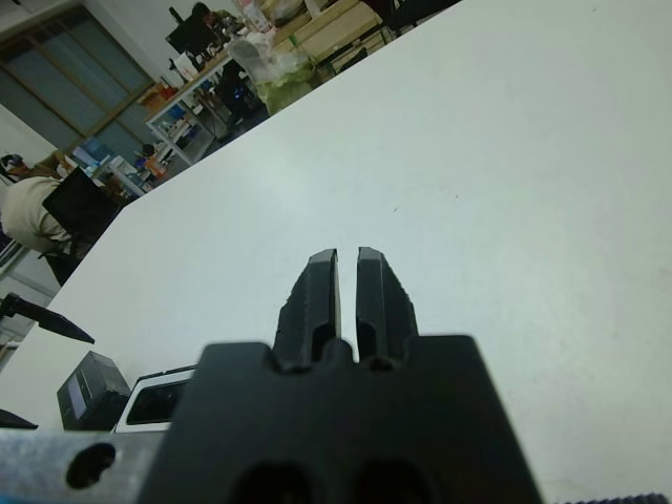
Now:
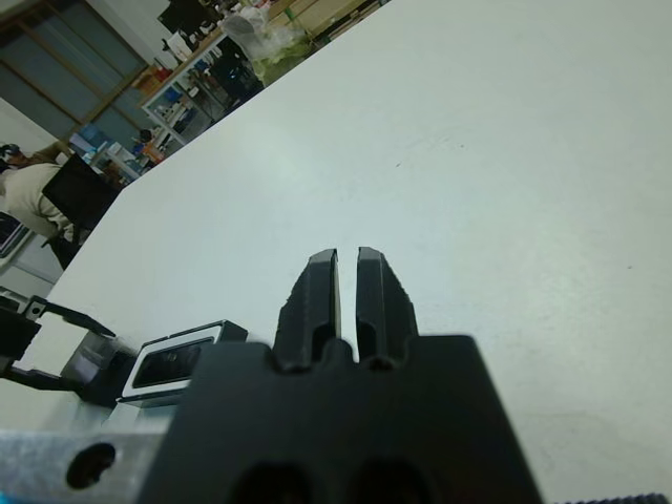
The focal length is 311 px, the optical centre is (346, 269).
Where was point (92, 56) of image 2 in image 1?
[100, 72]
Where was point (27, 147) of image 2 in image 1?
[30, 158]
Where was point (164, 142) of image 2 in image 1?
[166, 156]
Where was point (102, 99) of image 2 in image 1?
[107, 113]
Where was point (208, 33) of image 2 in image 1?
[214, 54]
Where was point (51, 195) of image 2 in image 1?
[51, 207]
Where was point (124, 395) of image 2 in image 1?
[117, 431]
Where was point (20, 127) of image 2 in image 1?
[23, 138]
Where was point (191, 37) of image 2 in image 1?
[198, 57]
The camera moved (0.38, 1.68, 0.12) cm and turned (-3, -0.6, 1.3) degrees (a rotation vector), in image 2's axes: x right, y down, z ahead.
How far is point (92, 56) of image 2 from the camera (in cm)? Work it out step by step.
Same point in image 1: (100, 72)
Lens distortion: too large to triangulate
Estimated depth ~ 417.2 cm
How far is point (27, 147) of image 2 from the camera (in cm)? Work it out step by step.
Same point in image 1: (30, 158)
Lens distortion: too large to triangulate
Estimated depth ~ 336.6 cm
